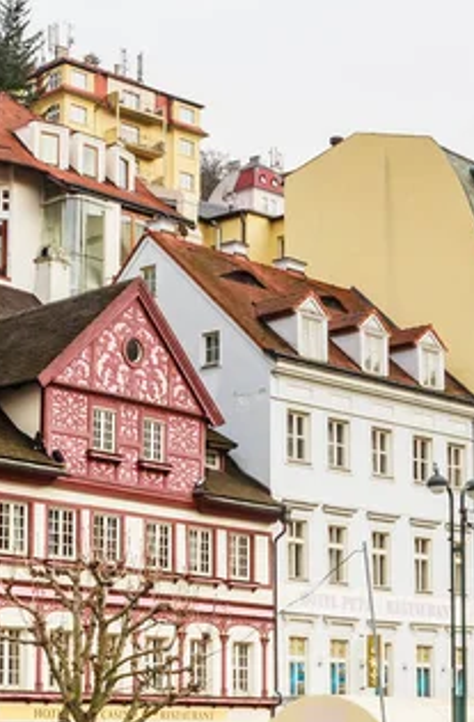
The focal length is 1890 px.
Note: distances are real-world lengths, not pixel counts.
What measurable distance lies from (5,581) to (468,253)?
2163 cm

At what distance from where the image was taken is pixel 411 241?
5565cm

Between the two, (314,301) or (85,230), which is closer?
(314,301)

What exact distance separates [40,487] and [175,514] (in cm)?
461

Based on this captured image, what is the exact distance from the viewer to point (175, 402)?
4310cm

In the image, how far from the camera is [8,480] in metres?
38.2

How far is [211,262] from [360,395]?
580 cm

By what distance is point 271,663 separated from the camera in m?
44.4

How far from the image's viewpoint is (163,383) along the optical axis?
42.9 meters

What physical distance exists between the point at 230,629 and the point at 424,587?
27.8 feet

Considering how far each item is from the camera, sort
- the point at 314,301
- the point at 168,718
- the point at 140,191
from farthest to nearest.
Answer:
the point at 140,191
the point at 314,301
the point at 168,718

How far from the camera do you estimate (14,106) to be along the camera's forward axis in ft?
223

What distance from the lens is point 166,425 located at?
4283 cm

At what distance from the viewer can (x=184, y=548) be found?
42.8m

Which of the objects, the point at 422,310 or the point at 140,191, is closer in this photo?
the point at 422,310

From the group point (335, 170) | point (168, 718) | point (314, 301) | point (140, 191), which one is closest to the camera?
point (168, 718)

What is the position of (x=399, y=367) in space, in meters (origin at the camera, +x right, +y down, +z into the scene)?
(4.44, 0.19, 51.78)

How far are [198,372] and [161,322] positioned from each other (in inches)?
184

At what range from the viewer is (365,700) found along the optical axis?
39.0 m

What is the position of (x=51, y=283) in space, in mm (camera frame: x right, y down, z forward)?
(-5443, -2284, 55515)

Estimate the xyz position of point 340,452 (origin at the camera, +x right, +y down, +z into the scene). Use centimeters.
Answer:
(262, 233, 4820)

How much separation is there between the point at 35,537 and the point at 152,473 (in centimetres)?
421

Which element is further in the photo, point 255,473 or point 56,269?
point 56,269
